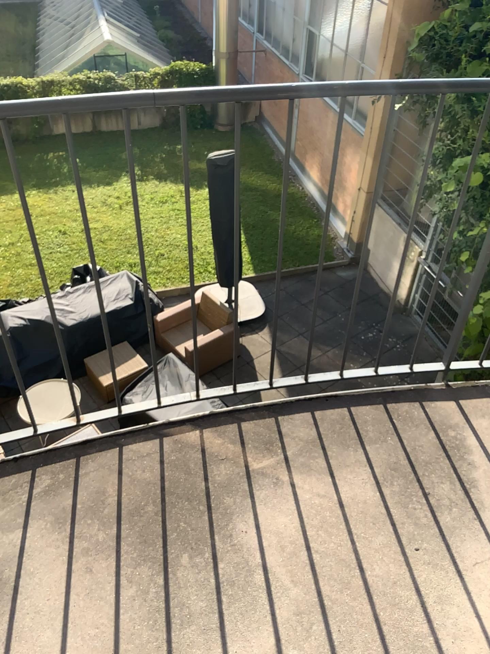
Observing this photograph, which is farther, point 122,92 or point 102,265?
point 102,265

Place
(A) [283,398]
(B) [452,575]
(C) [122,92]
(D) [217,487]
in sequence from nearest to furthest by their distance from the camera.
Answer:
(C) [122,92] → (B) [452,575] → (D) [217,487] → (A) [283,398]

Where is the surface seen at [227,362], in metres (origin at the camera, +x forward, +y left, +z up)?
(1.79, 0.06, -0.12)

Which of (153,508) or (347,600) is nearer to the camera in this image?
(347,600)

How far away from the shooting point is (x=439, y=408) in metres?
1.87

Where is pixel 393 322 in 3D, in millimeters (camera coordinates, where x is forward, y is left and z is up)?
(1728, -465, 10)

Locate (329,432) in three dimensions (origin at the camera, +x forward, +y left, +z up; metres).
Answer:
(1.78, -0.27, -0.35)

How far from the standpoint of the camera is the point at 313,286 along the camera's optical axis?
169 cm

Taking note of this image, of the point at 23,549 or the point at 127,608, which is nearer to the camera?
the point at 127,608

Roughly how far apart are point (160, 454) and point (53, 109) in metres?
1.02

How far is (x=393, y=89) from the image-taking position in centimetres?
131

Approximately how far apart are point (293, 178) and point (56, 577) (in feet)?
3.88

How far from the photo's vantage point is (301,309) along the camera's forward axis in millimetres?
1710

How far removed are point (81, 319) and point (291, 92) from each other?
0.80 metres

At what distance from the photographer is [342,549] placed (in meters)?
1.48

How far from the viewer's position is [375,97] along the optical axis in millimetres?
1314

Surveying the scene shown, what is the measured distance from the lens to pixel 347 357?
1.79 m

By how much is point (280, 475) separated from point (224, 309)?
527 mm

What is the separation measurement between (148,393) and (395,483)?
2.70ft

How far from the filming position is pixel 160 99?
1.20 m

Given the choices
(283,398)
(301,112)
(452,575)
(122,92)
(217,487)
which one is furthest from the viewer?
(283,398)

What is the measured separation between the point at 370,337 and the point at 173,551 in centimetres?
86

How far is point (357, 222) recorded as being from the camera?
1.49 meters
